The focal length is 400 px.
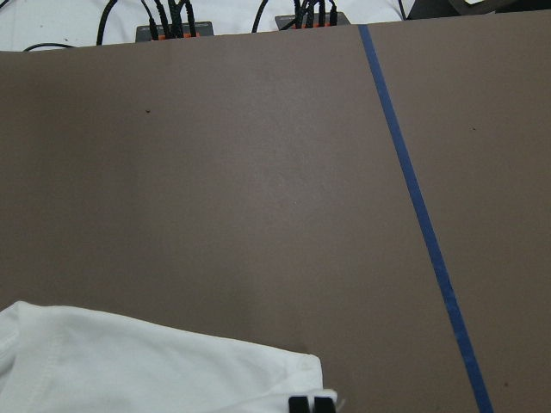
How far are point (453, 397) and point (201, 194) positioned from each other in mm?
237

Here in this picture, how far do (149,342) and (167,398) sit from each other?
3.9 cm

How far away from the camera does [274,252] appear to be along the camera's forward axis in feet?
1.009

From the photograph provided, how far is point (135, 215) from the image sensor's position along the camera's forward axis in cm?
31.1

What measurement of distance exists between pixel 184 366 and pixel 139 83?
24.4cm

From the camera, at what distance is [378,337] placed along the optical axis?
0.288 metres

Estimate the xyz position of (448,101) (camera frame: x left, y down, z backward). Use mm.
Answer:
(-162, -98, -377)

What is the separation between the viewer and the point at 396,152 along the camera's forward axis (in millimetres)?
351

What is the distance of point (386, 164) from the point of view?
345 mm

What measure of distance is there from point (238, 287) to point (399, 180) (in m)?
0.163

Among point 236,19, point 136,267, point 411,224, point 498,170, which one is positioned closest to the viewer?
point 136,267

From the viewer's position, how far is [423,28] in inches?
16.18

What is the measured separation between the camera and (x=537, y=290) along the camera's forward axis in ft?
1.021

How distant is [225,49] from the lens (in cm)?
38.1

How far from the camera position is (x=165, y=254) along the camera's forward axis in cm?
30.1

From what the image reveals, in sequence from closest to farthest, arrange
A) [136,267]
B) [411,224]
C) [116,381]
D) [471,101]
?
1. [116,381]
2. [136,267]
3. [411,224]
4. [471,101]

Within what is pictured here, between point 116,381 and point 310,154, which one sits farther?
point 310,154

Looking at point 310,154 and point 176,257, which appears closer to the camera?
point 176,257

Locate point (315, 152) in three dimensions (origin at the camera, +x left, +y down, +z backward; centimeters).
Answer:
(-3.4, -4.6, -34.5)

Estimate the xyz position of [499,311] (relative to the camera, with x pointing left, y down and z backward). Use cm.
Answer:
(-17.0, 8.1, -30.2)

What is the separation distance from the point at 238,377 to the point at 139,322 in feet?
0.259

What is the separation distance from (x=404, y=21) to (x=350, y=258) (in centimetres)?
26.4

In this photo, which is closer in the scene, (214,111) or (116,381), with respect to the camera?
(116,381)
